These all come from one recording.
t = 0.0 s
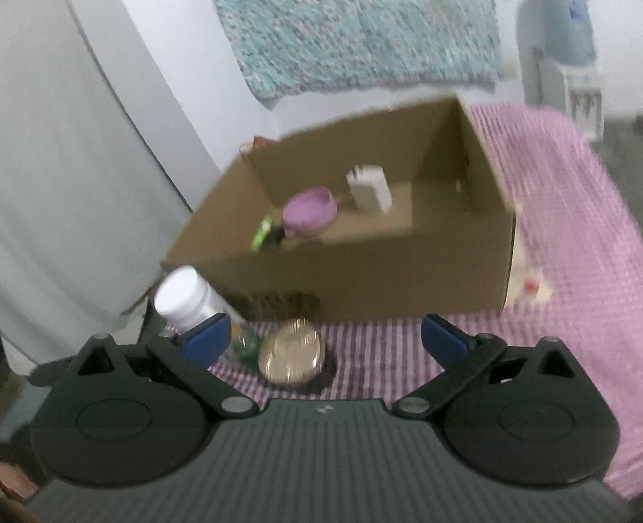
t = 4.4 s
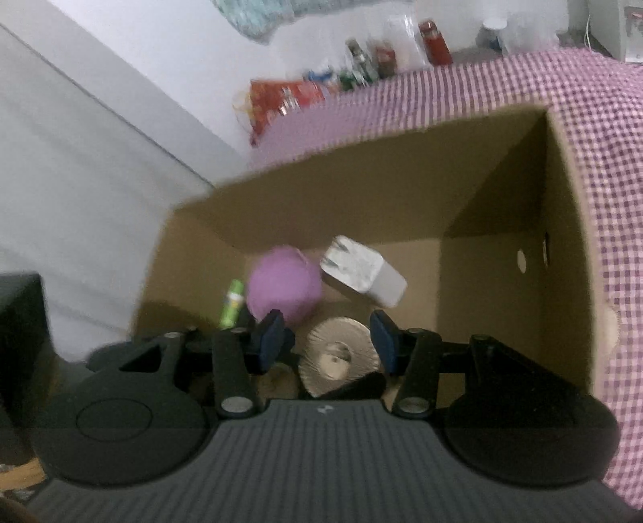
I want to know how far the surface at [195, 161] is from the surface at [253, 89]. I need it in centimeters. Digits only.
36.5

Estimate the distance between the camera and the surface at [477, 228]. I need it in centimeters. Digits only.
19.7

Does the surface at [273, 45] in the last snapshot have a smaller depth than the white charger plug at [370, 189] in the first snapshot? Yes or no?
No

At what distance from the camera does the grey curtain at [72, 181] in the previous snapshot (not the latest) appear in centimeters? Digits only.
82.1

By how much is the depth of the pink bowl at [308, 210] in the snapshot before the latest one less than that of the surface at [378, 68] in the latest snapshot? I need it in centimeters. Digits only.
71.1

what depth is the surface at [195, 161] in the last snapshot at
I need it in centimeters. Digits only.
108.1

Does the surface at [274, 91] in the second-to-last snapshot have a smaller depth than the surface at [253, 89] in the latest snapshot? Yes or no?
No

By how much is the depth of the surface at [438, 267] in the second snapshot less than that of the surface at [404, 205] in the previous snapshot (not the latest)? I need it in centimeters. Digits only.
14.4

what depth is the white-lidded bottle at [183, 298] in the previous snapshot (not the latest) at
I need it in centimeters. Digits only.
20.0

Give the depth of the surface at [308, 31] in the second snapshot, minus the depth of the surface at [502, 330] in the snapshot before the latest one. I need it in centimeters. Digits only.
82.8

